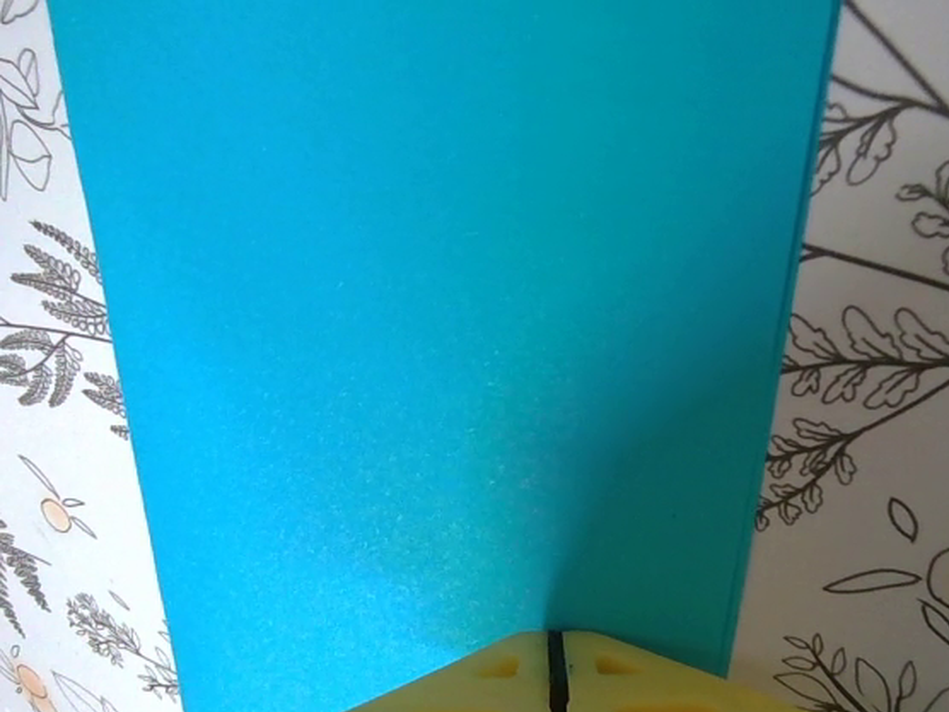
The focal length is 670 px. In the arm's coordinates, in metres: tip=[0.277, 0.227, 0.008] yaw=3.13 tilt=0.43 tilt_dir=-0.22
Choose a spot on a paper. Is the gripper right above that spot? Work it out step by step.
Paper: at (442, 344)
Spot straight below the gripper: (559, 663)
Gap right in the picture ~ -0.014 m
Gap up in the picture ~ 0.045 m
Picture right, in the arm's axes = (cos(yaw), sin(yaw)) = (cos(3.13), sin(3.13)) = (-1.000, 0.012)
Picture up, in the arm's axes = (-sin(yaw), cos(yaw)) = (-0.012, -1.000)
Move = gap right * picture right + gap up * picture up = -0.014 * (-1.000, 0.012) + 0.045 * (-0.012, -1.000) = (0.013, -0.045) m
New position = tip + move = (0.277, 0.227) + (0.013, -0.045) = (0.290, 0.182) m
Length of the move = sqrt(0.013**2 + (-0.045)**2) = 0.047 m
Lined up (within 0.02 m)? 0.047 >= 0.02, so no
